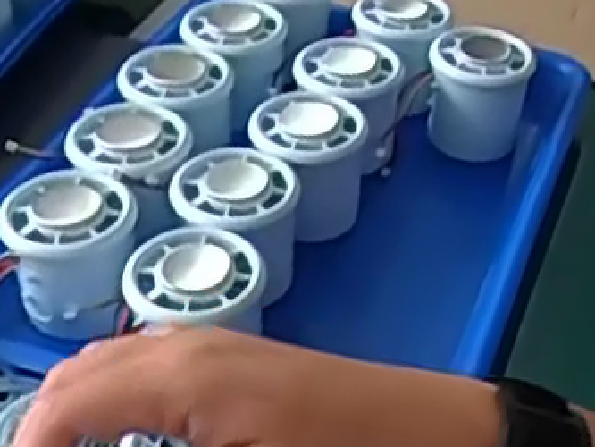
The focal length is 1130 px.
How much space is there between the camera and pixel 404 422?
0.348m

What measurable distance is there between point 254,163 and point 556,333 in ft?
0.916

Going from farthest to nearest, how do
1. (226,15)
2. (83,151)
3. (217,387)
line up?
1. (226,15)
2. (83,151)
3. (217,387)

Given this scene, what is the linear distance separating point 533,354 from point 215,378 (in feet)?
1.354

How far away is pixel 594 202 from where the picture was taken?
2.293 feet

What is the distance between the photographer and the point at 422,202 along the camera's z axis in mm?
634

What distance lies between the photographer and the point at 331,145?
0.542 m

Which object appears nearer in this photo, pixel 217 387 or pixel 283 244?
pixel 217 387

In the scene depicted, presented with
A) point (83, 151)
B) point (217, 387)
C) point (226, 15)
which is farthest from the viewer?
point (226, 15)

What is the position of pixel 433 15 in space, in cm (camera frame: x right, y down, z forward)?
(7.9, -12.1, 65.1)

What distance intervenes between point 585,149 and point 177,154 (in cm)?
27.9

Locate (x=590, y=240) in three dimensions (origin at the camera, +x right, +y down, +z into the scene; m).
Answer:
(0.186, 0.011, 0.702)

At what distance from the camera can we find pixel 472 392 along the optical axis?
1.223ft

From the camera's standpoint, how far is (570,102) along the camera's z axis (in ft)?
2.223

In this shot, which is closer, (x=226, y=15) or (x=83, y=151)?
(x=83, y=151)

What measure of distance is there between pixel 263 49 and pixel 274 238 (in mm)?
130

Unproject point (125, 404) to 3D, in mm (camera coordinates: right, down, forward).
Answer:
(-49, 53, 335)

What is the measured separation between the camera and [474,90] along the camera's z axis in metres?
0.599

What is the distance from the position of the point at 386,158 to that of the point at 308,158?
0.281 ft

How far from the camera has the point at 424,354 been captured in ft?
1.907

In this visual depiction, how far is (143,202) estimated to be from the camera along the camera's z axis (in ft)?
1.704

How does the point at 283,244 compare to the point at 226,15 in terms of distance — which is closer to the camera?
the point at 283,244

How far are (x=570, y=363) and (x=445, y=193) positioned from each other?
0.153 m
